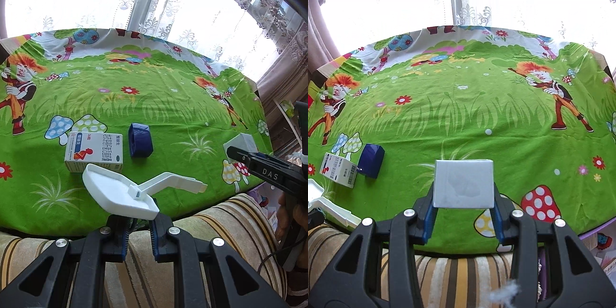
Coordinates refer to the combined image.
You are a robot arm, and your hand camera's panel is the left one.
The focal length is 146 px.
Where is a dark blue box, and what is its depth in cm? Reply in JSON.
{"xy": [140, 143], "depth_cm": 20.3}
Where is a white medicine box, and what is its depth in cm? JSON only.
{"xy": [93, 151], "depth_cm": 16.1}
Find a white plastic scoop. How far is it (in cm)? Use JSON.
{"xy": [117, 191], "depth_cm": 8.8}
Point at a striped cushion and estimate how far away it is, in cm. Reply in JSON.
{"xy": [212, 227], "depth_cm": 14.6}
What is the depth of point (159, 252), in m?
0.06
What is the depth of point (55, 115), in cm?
21.5
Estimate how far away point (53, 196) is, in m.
0.16
